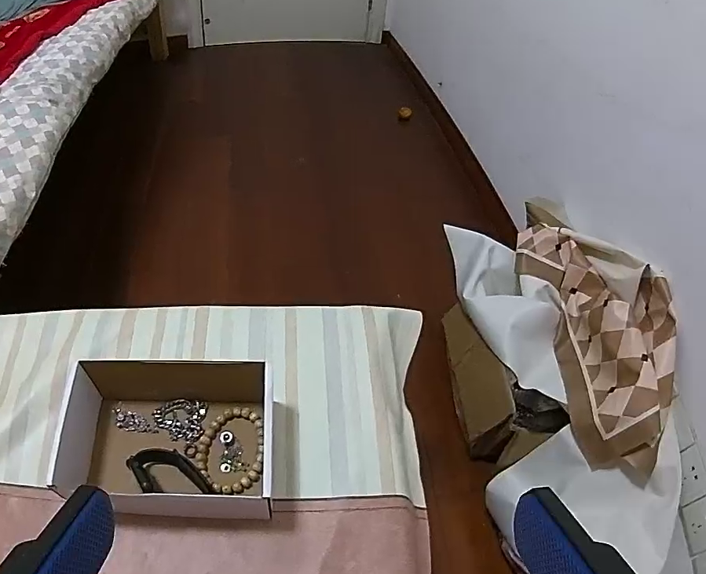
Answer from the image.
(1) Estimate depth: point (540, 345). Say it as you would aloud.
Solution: eighty-four centimetres
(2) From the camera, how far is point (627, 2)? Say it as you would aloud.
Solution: sixty-eight centimetres
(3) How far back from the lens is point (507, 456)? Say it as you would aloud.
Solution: seventy-seven centimetres
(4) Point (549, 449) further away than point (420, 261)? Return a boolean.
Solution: false
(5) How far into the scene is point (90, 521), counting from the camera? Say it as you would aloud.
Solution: nine centimetres
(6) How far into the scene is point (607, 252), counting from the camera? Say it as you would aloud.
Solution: eighty-three centimetres
